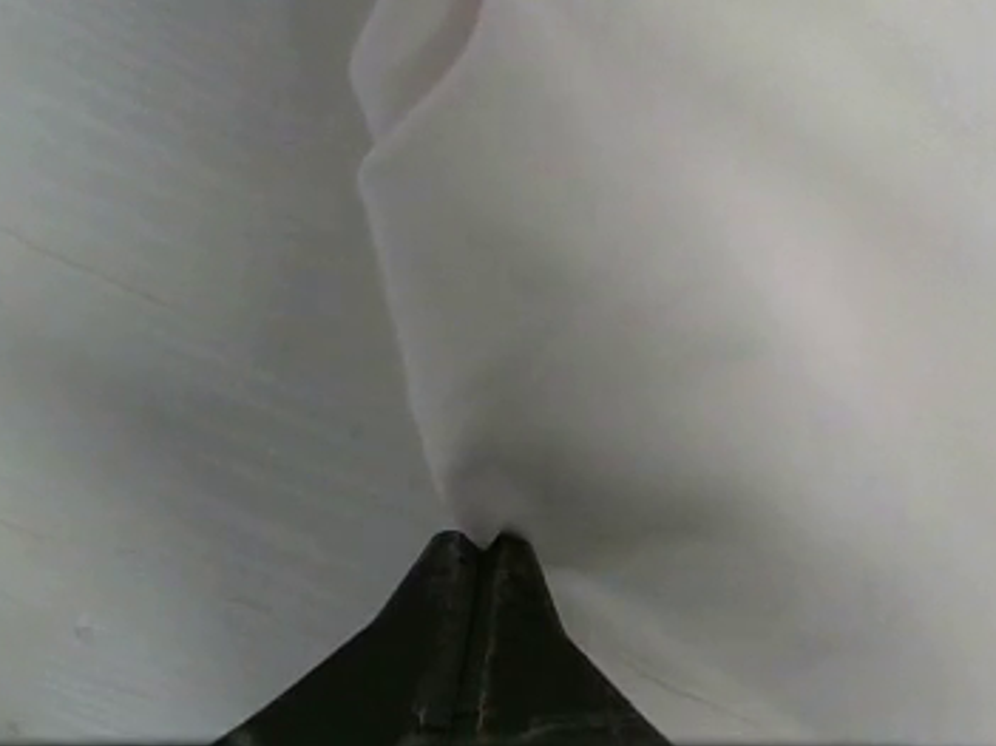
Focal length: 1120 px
the pinched white cloth @ (906, 180) left/right from fingers	0.052 metres to the right
the pinched white cloth @ (906, 180) forward distance from tips along the gripper's pointing direction	0.029 metres
